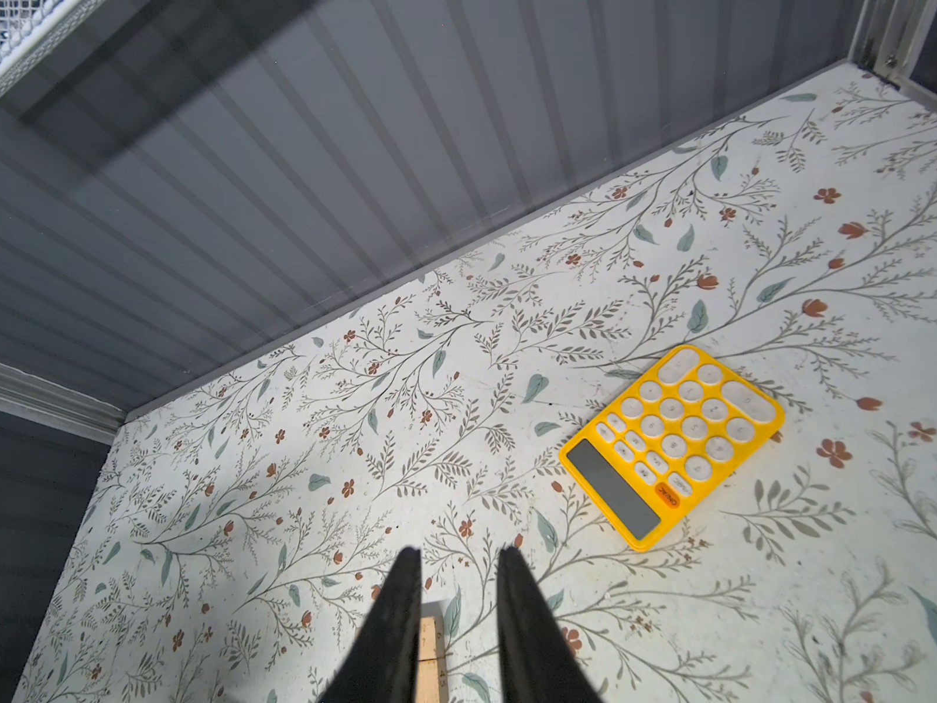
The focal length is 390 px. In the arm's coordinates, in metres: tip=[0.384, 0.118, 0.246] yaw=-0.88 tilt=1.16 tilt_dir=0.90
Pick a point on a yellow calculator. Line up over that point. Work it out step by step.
Yellow calculator: pixel (672, 444)
Spot straight below the gripper: (609, 624)
Error right in the picture ≈ 0.070 m
Error up in the picture ≈ 0.098 m
Picture right, in the arm's axes = (cos(yaw), sin(yaw)) = (cos(-0.88), sin(-0.88)) = (0.637, -0.771)
Picture up, in the arm's axes = (-sin(yaw), cos(yaw)) = (0.771, 0.637)
Move = error right × picture right + error up × picture up = 0.070 × (0.637, -0.771) + 0.098 × (0.771, 0.637) = (0.120, 0.008) m
Target = tip + move = (0.384, 0.118) + (0.120, 0.008) = (0.504, 0.126) m
Distance to move = √(0.120² + 0.008²) = 0.120 m
Lined up already (within 0.02 m)? 0.120 ≥ 0.02, so no
